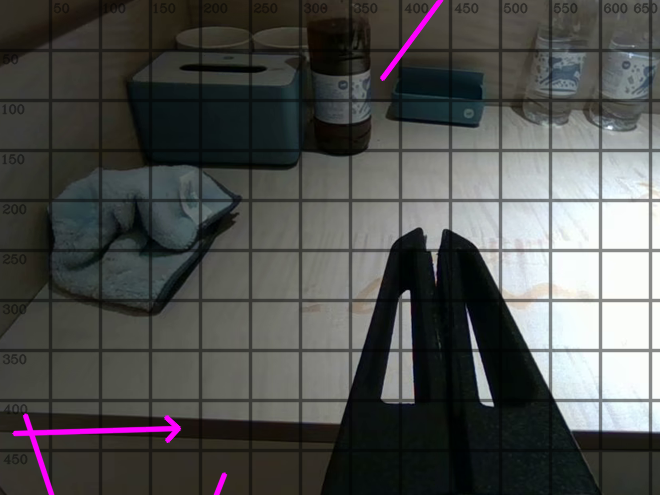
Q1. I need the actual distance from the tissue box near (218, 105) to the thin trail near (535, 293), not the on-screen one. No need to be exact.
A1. 13 inches

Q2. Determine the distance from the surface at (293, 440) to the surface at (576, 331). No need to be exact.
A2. 8 inches

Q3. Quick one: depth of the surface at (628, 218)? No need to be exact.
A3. 19 inches

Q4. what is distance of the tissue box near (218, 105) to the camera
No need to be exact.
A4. 20 inches

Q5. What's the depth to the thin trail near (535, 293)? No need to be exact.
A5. 15 inches

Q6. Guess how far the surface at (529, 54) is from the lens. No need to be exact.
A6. 26 inches

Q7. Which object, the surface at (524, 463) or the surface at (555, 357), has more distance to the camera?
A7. the surface at (555, 357)

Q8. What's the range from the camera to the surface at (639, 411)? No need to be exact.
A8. 12 inches

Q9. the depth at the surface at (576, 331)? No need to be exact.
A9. 14 inches

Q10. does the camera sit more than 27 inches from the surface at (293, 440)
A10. no

